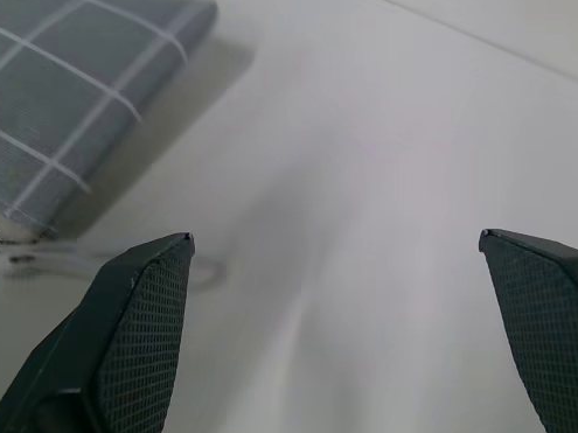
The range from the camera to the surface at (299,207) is 19 centimetres.
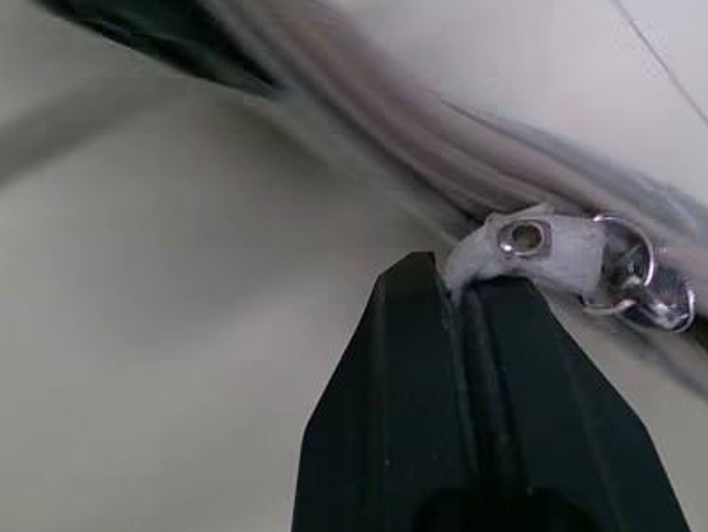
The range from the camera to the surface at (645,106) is 25 centimetres.
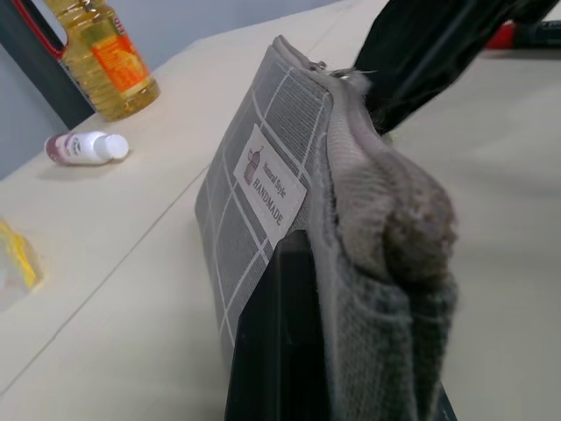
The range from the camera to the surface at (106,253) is 26 centimetres.
